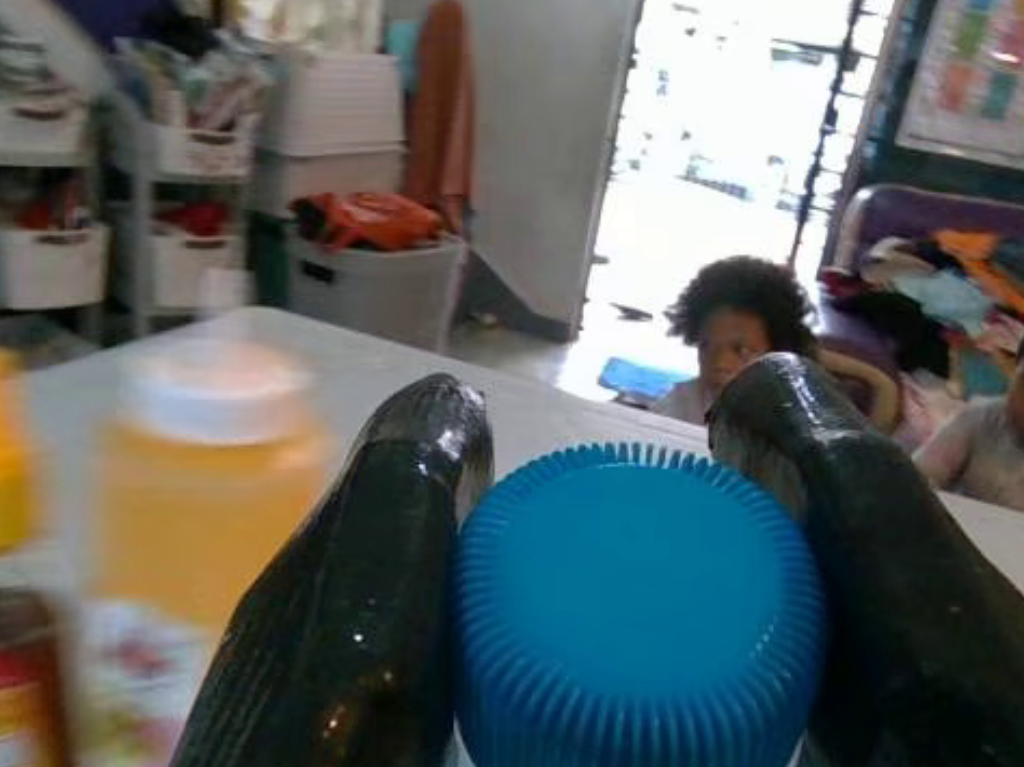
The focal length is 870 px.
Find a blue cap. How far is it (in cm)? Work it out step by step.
Pixel: (640, 603)
Edge pixels: (461, 650), (822, 650)
Span in pixels = 822 - 461 = 361 px
Real span ≈ 2.6 cm
Depth = focal length · real span / span in pixels = 870 · 2.6 / 361 = 6.3 cm
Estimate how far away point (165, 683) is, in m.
0.20
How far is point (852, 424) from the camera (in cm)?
7.8
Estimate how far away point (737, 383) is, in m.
0.10
